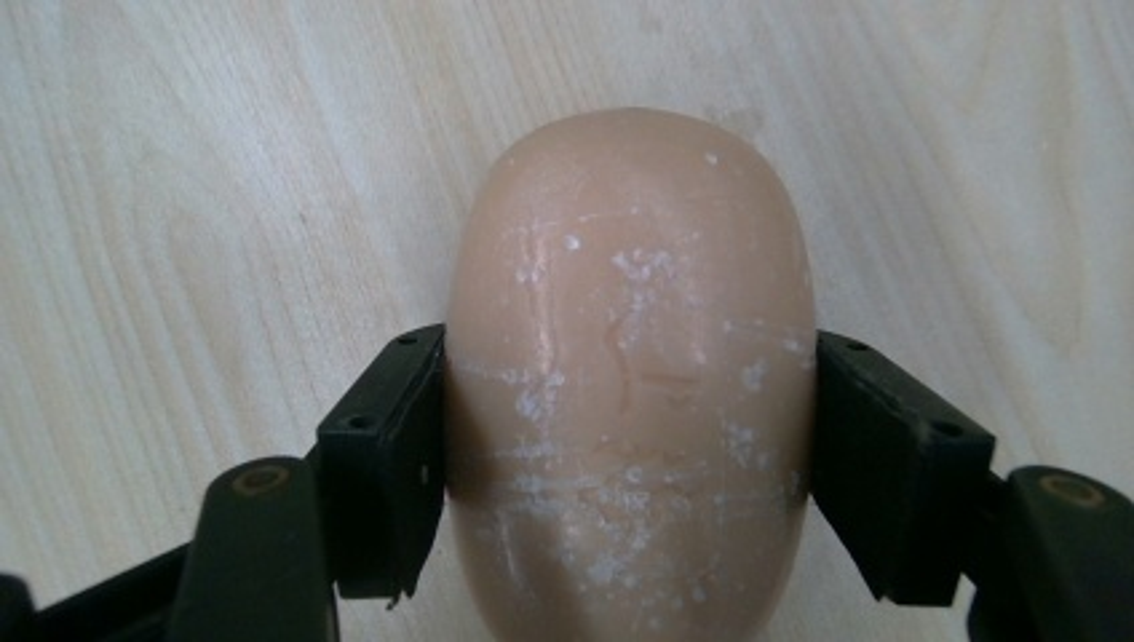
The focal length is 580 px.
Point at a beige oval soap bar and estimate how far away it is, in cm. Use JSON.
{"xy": [632, 338], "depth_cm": 7.3}
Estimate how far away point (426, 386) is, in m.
0.079
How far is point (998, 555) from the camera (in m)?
0.063
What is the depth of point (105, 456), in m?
0.121
